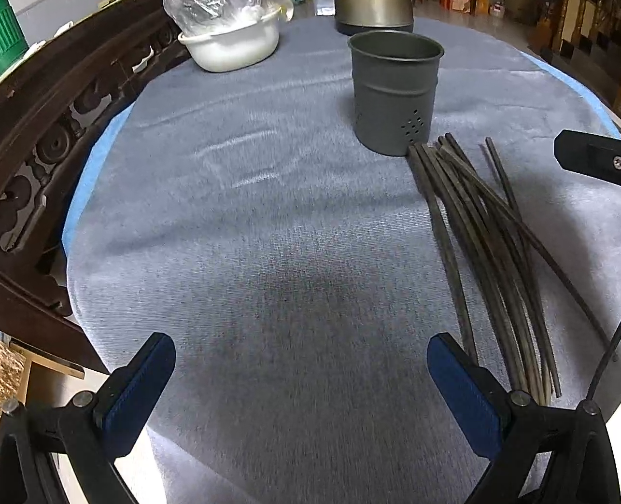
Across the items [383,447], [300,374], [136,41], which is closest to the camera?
[383,447]

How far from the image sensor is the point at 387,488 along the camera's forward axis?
0.129 meters

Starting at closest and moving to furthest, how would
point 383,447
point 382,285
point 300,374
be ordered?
1. point 383,447
2. point 300,374
3. point 382,285

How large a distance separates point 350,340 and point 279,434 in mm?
74

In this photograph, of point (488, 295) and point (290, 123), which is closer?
point (488, 295)

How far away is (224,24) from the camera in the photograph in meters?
0.329

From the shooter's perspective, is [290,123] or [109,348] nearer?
[109,348]

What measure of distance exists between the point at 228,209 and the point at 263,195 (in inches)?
1.28

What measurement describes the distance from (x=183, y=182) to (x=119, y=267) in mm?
107

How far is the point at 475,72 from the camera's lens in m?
0.349

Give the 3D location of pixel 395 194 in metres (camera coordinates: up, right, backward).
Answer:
(0.047, 0.071, -0.235)

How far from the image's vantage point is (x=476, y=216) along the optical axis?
8.13 inches

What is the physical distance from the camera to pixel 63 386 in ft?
2.369

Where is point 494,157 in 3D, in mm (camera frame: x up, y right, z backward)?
(90, 177, -235)

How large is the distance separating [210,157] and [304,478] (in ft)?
0.977

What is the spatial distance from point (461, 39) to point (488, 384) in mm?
656

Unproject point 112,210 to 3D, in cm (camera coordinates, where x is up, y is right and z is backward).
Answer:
(4.5, -21.6, -27.0)

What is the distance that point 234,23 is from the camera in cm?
33.1

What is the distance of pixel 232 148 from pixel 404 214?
0.617 feet

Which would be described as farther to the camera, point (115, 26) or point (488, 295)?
point (115, 26)

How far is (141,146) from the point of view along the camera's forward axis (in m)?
0.326

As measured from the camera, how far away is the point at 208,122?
0.329 metres

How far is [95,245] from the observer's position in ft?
0.806
